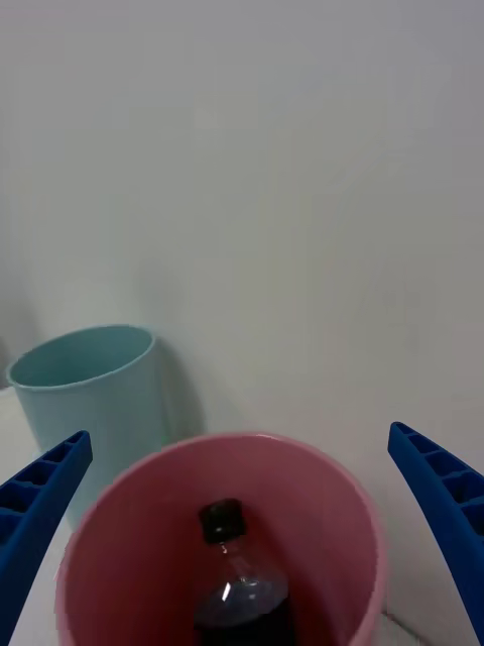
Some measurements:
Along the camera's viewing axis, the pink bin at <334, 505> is 24cm out.
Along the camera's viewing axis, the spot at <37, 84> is 52cm out.
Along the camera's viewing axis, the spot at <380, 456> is 32cm out.
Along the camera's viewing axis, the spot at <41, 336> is 89cm out.
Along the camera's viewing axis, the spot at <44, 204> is 63cm out.
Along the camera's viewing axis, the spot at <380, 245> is 26cm out.
